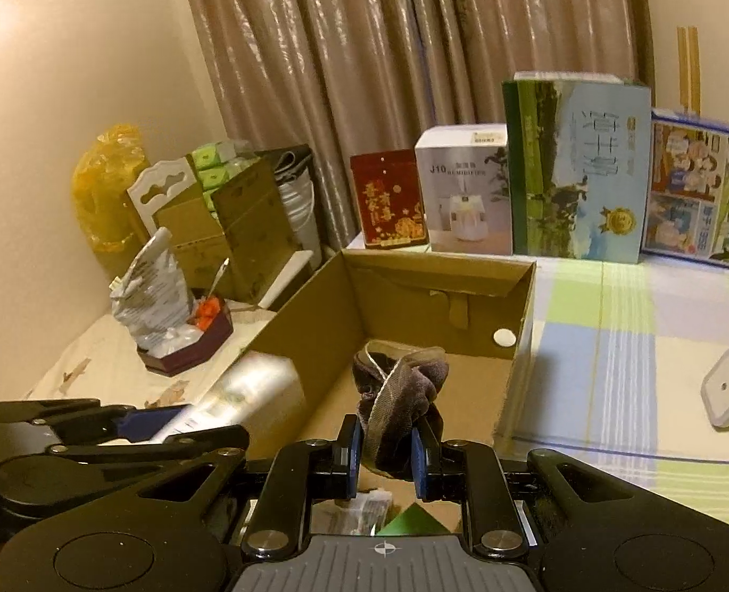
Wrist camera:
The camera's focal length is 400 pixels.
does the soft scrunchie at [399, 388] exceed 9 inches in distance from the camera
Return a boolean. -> false
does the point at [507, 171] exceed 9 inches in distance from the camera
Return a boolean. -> true
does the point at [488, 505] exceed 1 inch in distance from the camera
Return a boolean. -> true
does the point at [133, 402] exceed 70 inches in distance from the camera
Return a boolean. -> false
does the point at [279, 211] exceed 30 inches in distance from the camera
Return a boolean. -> true
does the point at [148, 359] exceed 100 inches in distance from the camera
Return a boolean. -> false
